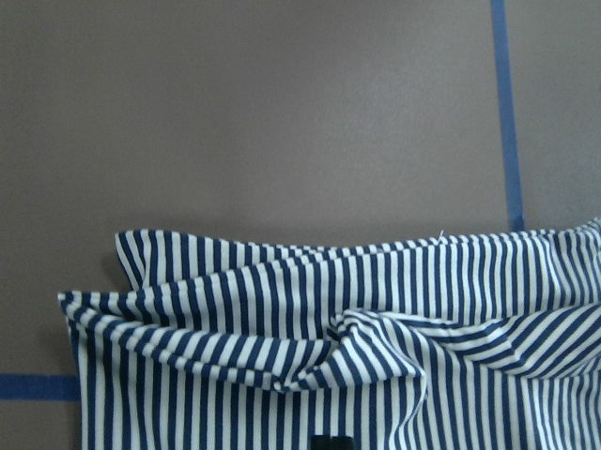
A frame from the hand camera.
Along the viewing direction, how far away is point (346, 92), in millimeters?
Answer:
roughly 236 mm
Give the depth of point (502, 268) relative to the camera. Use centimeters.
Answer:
roughly 22.7 cm
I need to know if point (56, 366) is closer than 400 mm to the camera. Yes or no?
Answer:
yes
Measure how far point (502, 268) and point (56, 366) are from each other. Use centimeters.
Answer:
roughly 21.4 cm
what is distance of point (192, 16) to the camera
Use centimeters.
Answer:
roughly 22.4 cm
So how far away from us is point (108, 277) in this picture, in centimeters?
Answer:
roughly 19.0 cm
